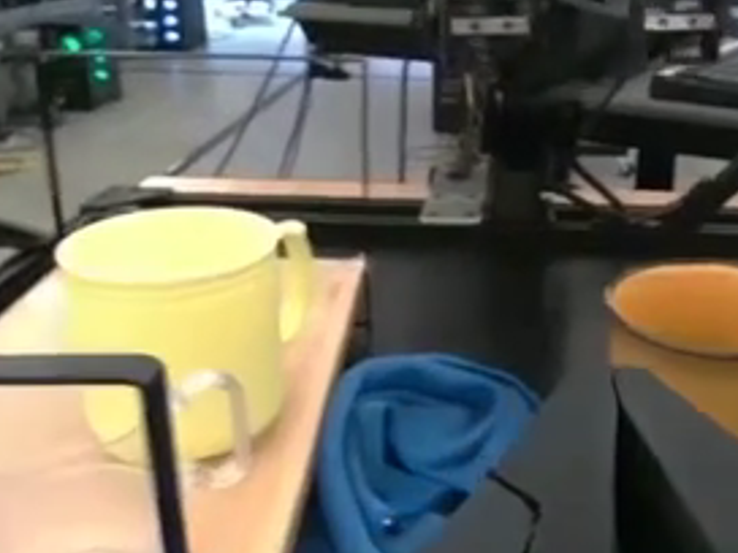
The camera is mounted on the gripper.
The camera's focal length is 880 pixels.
Of the surface at (126, 367) and the surface at (617, 25), the one farther from the camera is the surface at (617, 25).
The surface at (609, 207) sits deeper in the scene than the surface at (525, 356), by 8 inches.
The estimated distance from the surface at (557, 475) to the surface at (609, 207) is 28 inches.
